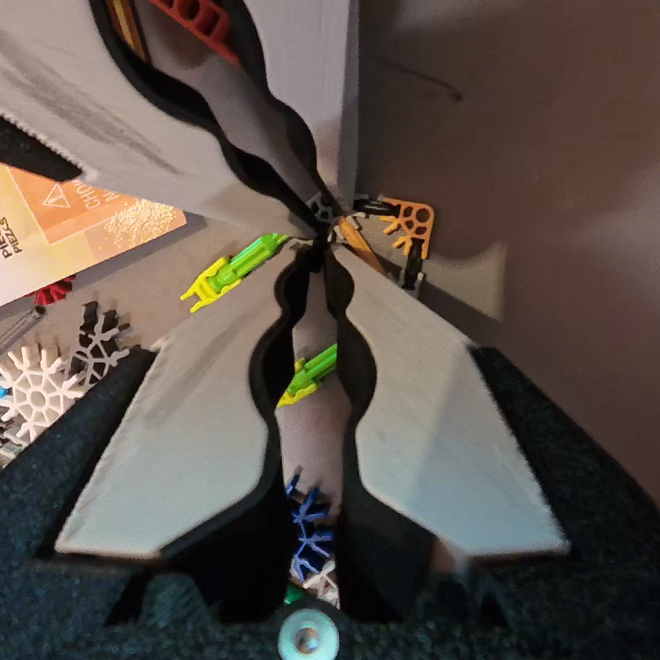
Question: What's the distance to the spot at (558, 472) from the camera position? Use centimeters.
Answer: The camera is 7.4 cm from the spot at (558, 472).

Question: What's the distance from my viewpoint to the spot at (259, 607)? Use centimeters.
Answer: 18.1 cm from the camera.

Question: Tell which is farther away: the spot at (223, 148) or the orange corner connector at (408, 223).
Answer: the orange corner connector at (408, 223)

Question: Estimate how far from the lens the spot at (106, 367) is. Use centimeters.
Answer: I'd estimate 17.6 cm.

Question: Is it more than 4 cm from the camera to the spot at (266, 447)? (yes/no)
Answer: Yes.

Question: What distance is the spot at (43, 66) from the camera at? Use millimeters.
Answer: About 78 mm.

